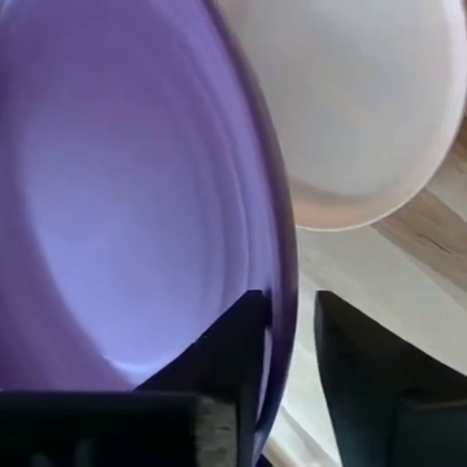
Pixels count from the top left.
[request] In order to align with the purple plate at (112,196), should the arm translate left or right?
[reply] left
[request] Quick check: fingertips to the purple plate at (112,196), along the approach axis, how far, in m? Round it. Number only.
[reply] 0.05
